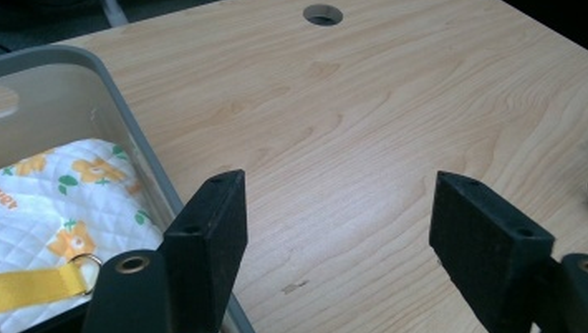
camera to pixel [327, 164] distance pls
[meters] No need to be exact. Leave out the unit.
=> 0.30
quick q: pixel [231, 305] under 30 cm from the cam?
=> Yes.
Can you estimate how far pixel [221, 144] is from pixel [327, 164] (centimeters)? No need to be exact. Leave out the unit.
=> 9
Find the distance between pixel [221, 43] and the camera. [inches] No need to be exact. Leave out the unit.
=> 16
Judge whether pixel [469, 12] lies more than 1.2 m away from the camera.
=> No.
